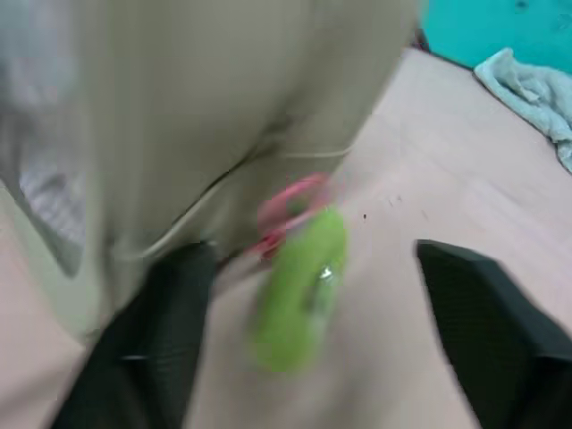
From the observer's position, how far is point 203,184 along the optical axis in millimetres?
83

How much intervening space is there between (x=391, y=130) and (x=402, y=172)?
0.167 ft

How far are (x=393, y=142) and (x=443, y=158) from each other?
0.159 feet

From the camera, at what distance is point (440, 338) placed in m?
0.088

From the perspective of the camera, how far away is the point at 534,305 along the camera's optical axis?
0.215ft

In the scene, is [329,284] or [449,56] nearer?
[329,284]

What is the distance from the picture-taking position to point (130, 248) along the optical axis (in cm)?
8.0

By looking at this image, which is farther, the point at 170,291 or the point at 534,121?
the point at 534,121

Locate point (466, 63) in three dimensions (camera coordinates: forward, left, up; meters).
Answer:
(0.435, -0.232, 0.188)

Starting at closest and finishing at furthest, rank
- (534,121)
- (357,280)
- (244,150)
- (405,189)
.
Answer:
(244,150) < (357,280) < (405,189) < (534,121)

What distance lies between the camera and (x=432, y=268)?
94 millimetres

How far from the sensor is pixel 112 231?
2.99 inches

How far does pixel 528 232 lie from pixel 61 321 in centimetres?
31.0

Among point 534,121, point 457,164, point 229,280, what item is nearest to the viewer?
point 229,280

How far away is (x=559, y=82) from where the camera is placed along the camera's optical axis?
407 mm

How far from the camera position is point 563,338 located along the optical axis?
60 millimetres

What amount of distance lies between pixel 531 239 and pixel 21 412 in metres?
0.320

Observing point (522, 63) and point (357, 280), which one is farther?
point (522, 63)

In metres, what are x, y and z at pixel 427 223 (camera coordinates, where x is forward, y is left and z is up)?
(0.235, -0.098, -0.007)

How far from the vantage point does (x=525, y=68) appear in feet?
1.344

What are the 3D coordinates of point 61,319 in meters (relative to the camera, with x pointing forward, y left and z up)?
(0.129, 0.081, -0.039)

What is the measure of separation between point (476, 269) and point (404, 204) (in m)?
0.170

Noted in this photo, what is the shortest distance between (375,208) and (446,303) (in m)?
0.143
